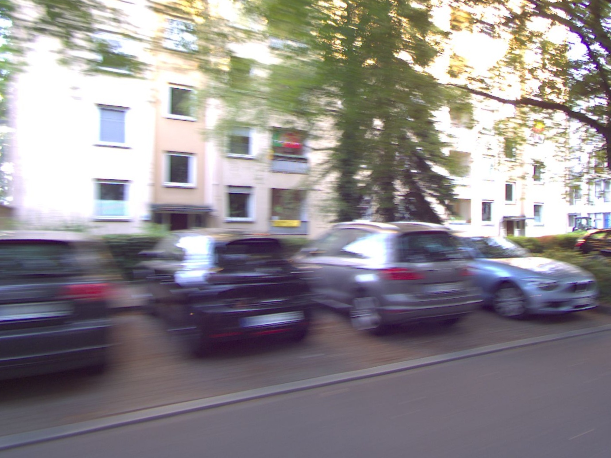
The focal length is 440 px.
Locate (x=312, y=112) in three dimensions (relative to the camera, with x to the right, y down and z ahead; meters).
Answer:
(0.13, -2.02, 7.82)

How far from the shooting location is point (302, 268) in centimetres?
562

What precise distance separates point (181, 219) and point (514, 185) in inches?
868

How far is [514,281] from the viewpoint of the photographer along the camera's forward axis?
7.12 m

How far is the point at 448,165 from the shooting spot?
16185mm

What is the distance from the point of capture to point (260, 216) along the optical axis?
20.2 metres

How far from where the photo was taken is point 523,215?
95.1 feet

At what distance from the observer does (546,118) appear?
532 inches

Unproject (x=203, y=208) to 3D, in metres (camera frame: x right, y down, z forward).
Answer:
(-4.46, -0.87, 19.33)

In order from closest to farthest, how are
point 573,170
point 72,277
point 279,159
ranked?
point 72,277 → point 573,170 → point 279,159

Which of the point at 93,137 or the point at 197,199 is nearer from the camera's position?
the point at 93,137

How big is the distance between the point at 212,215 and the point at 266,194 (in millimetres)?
2719

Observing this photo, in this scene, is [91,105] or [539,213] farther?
[539,213]

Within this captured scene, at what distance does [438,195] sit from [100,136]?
13.3m

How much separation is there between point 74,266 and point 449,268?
4558 millimetres

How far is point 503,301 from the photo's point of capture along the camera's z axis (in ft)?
24.0

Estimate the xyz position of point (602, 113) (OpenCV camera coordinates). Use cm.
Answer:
(684, -256, 967)

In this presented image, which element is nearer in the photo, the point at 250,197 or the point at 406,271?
the point at 406,271

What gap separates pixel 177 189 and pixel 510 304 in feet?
48.5

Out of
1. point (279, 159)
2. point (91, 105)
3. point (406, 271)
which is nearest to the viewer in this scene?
point (406, 271)

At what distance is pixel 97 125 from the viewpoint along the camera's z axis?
17.2 m

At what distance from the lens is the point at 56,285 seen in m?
3.97

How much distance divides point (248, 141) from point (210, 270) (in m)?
15.7
